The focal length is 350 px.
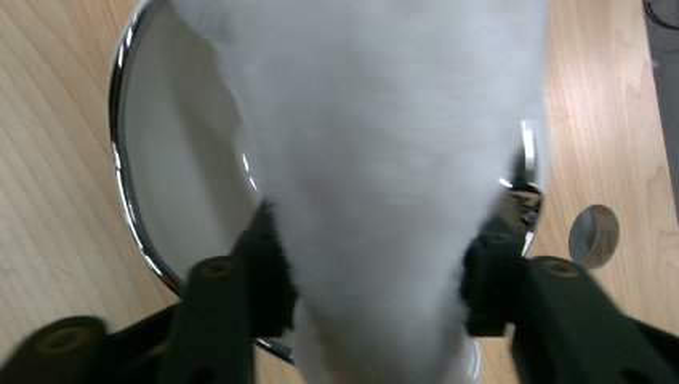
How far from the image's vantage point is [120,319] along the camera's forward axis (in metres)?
0.171

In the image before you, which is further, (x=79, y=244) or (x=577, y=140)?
(x=577, y=140)

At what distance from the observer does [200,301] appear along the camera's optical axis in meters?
0.061

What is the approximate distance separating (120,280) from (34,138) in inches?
2.95

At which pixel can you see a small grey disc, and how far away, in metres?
(593, 236), 0.260 metres

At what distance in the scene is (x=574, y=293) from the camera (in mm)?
61

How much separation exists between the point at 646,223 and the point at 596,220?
0.047m

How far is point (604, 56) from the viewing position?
23.9cm

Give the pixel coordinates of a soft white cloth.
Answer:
(377, 160)

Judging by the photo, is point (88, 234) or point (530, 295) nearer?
point (530, 295)

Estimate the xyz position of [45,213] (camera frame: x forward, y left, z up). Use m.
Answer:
(0.158, 0.134, -0.010)

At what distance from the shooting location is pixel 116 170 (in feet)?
0.526

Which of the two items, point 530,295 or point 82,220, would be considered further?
point 82,220

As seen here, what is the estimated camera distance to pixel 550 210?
0.240m

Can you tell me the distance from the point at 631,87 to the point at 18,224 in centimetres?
37.8

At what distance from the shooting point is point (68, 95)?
15.5cm

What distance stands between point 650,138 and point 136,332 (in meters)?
0.341

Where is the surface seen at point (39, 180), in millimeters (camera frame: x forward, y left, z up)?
(156, 135, 5)

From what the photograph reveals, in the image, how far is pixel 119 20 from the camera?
158 millimetres
